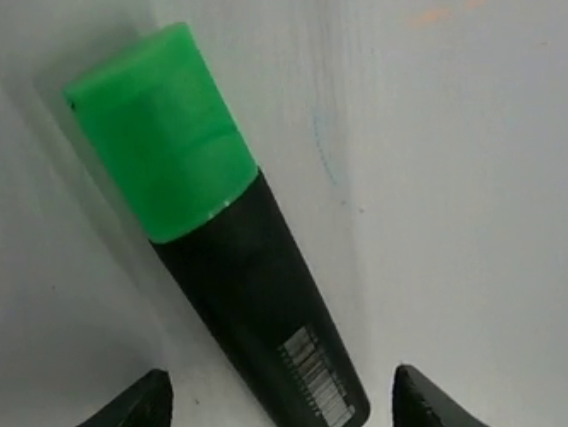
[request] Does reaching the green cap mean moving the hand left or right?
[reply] left
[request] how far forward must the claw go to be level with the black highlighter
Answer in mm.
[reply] 7
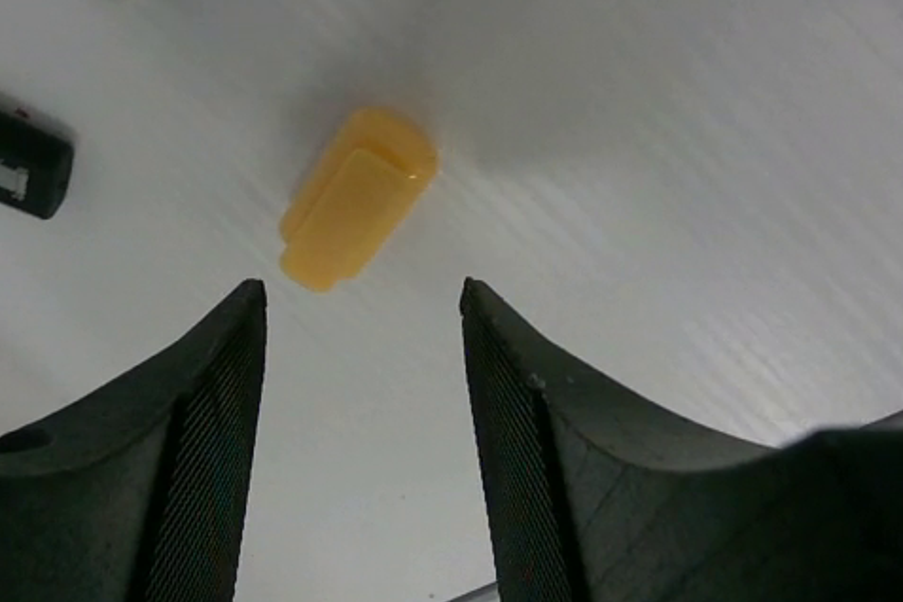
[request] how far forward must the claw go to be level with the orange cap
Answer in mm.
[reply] 28
